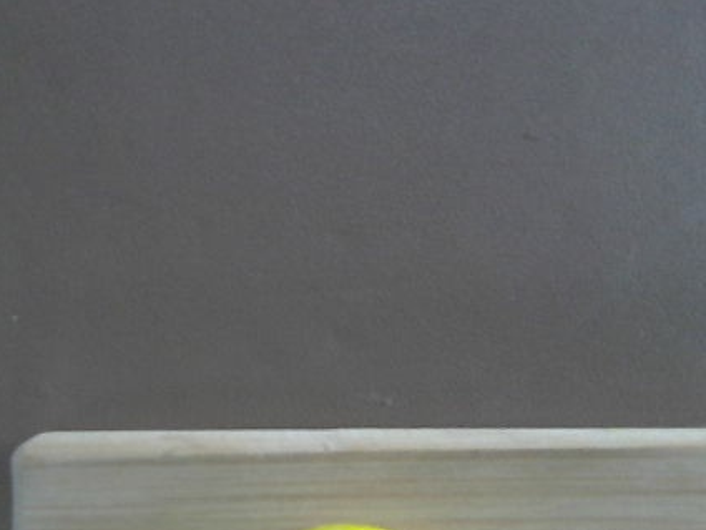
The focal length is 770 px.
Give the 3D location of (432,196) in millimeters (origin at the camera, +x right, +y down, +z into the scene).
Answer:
(18, -15, 177)

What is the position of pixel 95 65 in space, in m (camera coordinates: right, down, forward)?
(-0.058, -0.045, 0.171)

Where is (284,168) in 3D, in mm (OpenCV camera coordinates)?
(-15, -22, 174)

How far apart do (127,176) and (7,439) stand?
0.213 feet

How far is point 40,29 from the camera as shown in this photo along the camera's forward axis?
0.558ft

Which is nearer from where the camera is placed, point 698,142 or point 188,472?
point 188,472

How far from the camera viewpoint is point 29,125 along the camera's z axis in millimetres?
169

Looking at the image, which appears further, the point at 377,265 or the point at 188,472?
the point at 377,265

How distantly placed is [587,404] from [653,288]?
0.100ft

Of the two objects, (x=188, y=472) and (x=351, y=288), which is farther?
(x=351, y=288)

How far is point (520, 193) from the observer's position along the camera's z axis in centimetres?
17.9

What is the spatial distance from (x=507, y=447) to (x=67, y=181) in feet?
0.365

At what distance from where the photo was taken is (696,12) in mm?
184

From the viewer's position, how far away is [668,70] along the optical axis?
0.600 feet

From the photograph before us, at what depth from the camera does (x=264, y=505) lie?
153 mm

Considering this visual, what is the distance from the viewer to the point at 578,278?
0.587 feet

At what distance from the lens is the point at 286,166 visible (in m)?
0.174

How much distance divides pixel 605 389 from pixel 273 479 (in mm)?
78

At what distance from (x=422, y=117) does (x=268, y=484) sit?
88 mm

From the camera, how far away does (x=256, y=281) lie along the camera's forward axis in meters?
0.172
